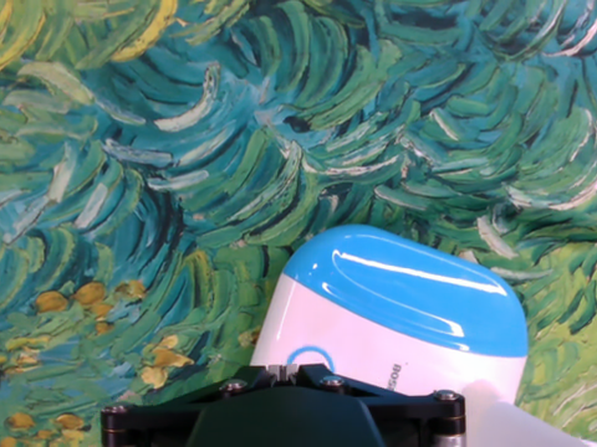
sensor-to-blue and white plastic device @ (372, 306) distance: 31.0 cm
